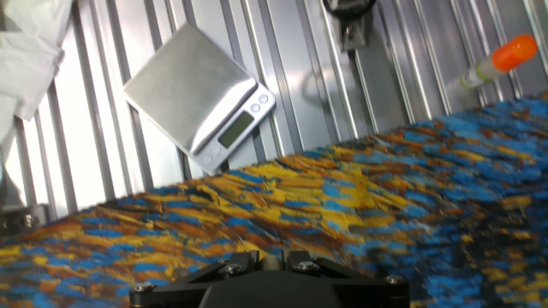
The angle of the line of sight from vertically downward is 6°.
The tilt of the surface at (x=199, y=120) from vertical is 88°.
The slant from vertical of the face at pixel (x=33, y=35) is 86°.
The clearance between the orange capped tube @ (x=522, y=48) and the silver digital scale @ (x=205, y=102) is 18 cm.
